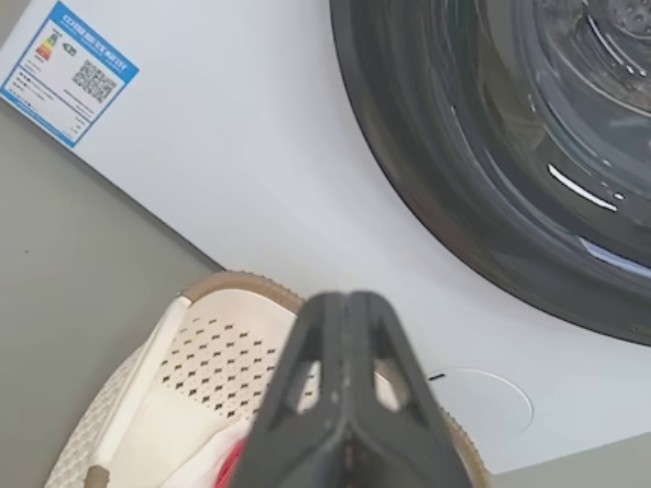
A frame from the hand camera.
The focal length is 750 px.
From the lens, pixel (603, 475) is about 94.1 centimetres away.
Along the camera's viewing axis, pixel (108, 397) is 46.3 centimetres out.
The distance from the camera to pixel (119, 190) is 64.7 centimetres.
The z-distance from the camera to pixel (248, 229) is 61.4 centimetres.
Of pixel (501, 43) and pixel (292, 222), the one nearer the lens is pixel (501, 43).
